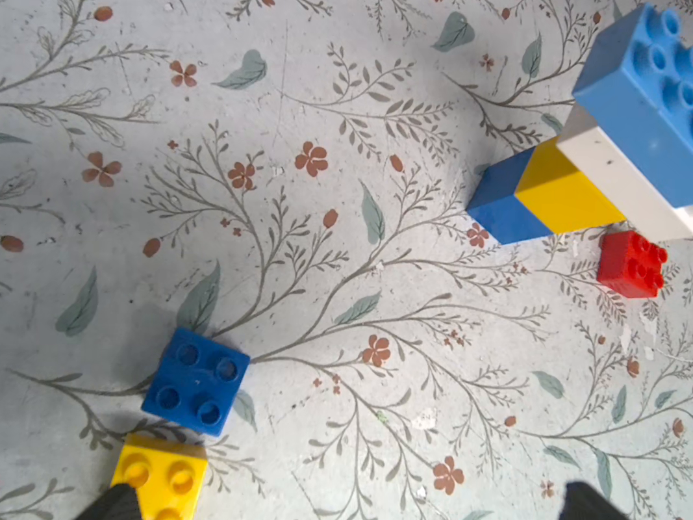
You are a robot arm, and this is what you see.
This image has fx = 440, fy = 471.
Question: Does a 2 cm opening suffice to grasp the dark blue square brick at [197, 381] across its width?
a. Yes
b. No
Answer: b. No

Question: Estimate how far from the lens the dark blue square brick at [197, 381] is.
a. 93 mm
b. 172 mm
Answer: b. 172 mm

